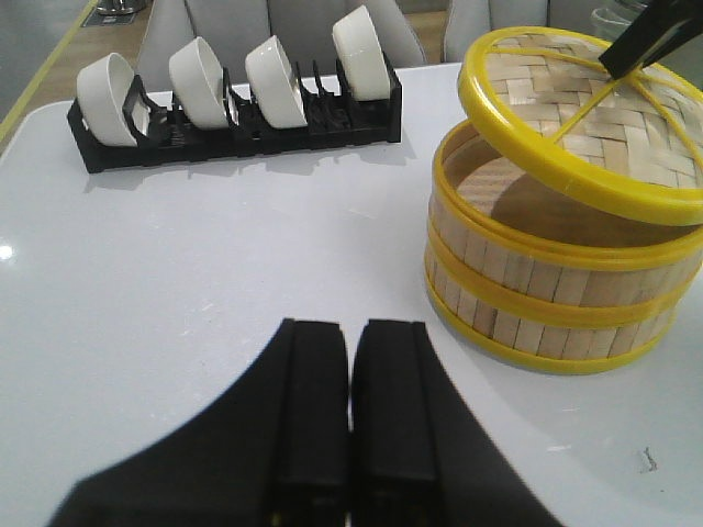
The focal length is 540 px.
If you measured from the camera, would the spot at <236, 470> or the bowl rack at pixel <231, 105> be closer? the spot at <236, 470>
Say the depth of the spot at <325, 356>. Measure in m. roughly 0.099 meters
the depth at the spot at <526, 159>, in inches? roughly 12.6 inches
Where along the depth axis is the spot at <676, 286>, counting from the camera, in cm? roughly 38.9 centimeters
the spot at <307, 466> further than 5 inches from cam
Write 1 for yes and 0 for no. 0
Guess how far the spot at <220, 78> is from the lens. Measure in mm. roughly 721 millimeters
